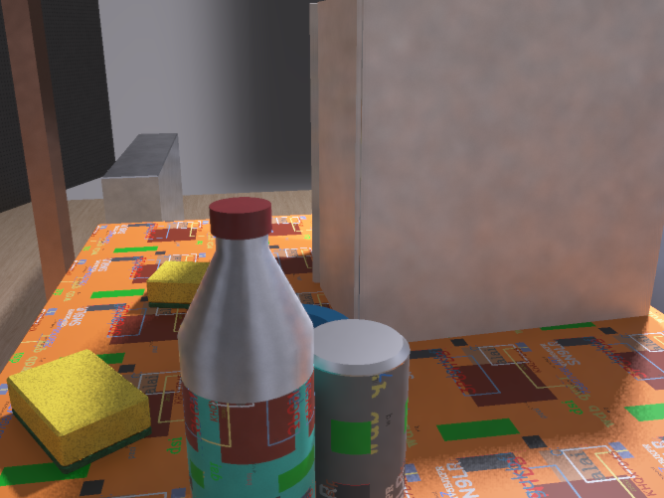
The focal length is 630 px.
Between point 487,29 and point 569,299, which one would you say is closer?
point 487,29

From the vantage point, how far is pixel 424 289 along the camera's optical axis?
618 mm

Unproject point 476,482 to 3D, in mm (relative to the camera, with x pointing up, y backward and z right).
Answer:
(-162, -439, 100)

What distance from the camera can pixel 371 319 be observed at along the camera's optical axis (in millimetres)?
615

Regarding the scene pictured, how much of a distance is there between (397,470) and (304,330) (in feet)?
0.420

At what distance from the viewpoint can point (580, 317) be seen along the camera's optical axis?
0.672m

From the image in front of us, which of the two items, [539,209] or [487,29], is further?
[539,209]

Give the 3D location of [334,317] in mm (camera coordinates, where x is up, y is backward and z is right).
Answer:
(-63, -576, 2)

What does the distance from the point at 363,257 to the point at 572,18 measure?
28.8cm

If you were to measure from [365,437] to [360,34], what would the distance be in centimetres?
33.5

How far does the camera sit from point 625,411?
1.708 ft

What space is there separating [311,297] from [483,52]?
1.103 feet

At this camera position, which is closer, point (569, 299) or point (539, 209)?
point (539, 209)

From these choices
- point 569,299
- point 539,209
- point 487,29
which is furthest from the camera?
point 569,299

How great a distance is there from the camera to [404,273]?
1.990 feet

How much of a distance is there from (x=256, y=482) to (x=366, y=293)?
12.13 inches

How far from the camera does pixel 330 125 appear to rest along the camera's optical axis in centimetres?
64.8

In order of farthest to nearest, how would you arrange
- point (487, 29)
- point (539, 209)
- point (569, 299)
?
point (569, 299)
point (539, 209)
point (487, 29)

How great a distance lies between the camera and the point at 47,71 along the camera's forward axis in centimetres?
205.1

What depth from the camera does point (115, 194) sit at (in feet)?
6.314

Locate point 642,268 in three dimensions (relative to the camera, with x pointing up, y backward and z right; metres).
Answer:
(-0.021, -0.670, 0.330)

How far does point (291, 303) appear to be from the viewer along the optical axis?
1.015 ft

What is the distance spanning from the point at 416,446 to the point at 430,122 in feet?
0.912
